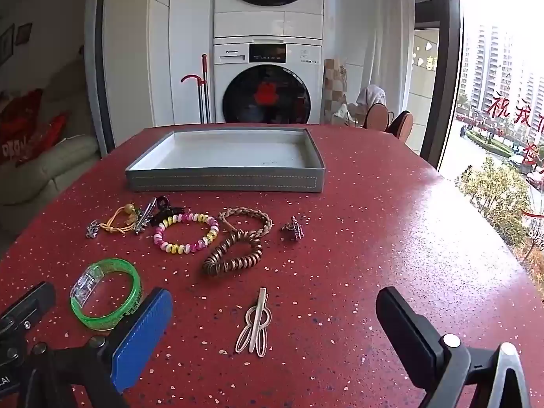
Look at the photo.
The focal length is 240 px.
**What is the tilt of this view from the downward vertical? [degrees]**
57°

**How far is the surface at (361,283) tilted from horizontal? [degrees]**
0°

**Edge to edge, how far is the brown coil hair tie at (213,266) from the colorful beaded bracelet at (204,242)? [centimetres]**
1.8 centimeters

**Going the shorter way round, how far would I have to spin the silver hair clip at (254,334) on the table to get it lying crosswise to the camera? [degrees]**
79°

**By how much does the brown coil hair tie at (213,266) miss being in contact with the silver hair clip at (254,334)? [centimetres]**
2.5 centimeters

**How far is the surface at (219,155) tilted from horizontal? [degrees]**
1°

